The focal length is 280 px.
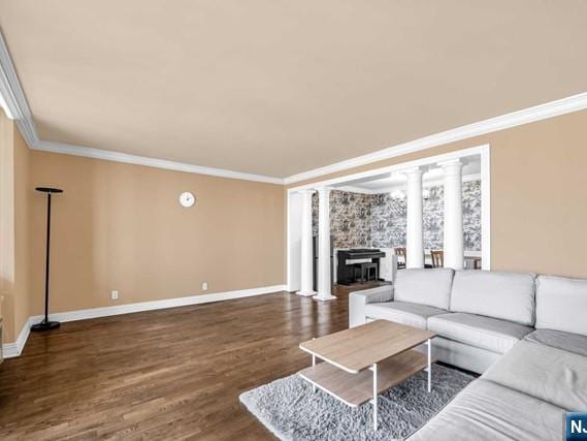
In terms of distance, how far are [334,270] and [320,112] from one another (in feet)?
15.8

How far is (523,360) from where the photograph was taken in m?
1.74

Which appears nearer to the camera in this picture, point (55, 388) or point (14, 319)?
point (55, 388)

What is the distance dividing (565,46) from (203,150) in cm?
391

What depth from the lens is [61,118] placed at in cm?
308

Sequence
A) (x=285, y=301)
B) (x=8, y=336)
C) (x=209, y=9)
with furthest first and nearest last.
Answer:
(x=285, y=301) → (x=8, y=336) → (x=209, y=9)

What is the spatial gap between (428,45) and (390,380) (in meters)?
2.26

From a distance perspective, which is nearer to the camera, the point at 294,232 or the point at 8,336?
the point at 8,336

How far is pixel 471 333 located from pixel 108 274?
185 inches

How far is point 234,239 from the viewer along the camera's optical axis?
5.59 meters

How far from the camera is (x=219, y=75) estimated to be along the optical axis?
7.34ft

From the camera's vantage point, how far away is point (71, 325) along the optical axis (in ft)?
12.6

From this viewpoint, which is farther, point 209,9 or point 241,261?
point 241,261

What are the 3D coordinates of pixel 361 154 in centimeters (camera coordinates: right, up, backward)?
(106, 102, -439)

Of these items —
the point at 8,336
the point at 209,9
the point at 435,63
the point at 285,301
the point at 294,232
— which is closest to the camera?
the point at 209,9

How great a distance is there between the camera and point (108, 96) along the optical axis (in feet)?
8.47

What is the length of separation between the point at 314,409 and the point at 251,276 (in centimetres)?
395

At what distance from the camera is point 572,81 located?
227 centimetres

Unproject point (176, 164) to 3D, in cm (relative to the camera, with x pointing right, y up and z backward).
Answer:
(-200, 96, -493)

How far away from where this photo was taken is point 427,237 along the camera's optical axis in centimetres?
698

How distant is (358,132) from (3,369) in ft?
14.0

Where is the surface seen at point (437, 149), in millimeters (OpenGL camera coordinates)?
(1832, 901, -3575)

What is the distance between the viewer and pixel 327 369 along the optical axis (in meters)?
2.14
